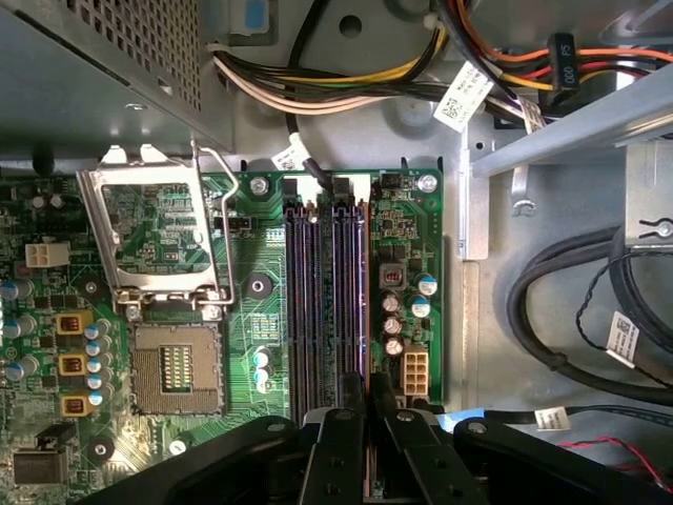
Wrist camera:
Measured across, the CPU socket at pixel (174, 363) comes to 3.9 cm.
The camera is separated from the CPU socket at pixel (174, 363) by 18.5 cm.
